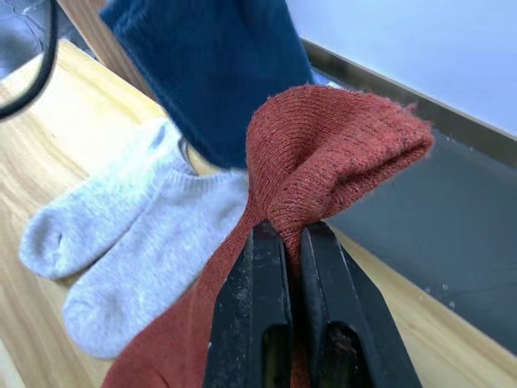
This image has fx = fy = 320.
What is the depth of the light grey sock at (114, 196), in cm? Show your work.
True span: about 15.9 cm
Edge pixels: (28, 268), (176, 145)
Apparent span = sqrt((176 - 28)^2 + (268 - 145)^2) = 192 px
Distance = focal length * true span / apparent span = 320 * 15.9 / 192 = 26.5 cm
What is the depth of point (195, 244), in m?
0.27
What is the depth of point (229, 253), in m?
0.13
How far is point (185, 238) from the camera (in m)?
0.27
